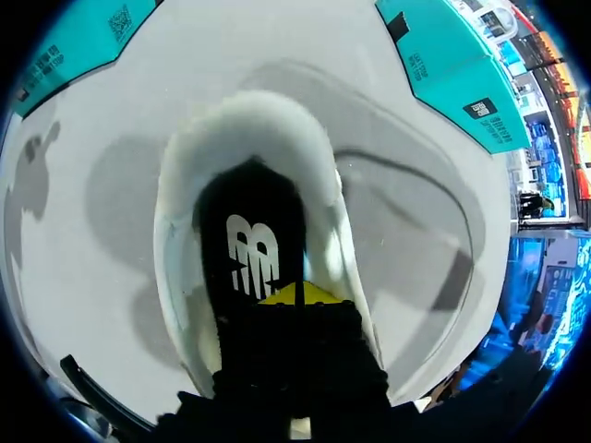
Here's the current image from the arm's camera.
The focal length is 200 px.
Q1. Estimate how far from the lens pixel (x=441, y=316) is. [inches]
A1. 8.8

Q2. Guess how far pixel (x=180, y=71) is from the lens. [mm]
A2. 126

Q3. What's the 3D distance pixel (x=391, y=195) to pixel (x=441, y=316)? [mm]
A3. 238

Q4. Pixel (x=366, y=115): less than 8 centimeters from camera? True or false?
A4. False

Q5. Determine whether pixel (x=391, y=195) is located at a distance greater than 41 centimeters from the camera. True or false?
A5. False

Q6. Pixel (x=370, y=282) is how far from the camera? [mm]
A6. 177

